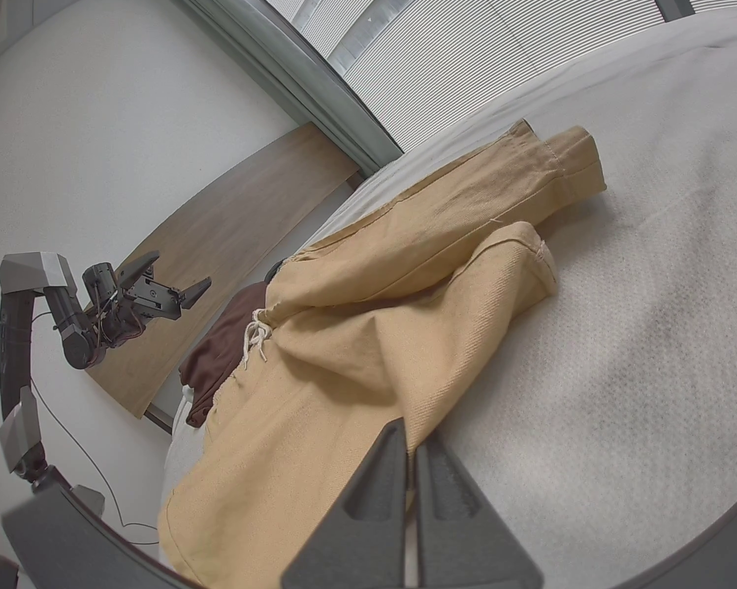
Behind the surface at <522, 318>, at a greater camera distance, sits the surface at <460, 133>, by 16.4 inches.
From the surface at <643, 299> to the surface at <540, 315> it is 1.5 inches.
The surface at <460, 133> and the surface at <349, 376> are 23.7 inches apart.
Measured from the camera, the surface at <290, 172> is 45.2 inches away.
Going straight from the surface at <522, 318> to the surface at <411, 124> covers 52.3 inches.
The camera's distance to the surface at <643, 299> comes out to 2.1 inches.
The surface at <540, 315> sits 3.2 inches from the camera.
The surface at <349, 376> has a depth from the camera of 4.9 inches.
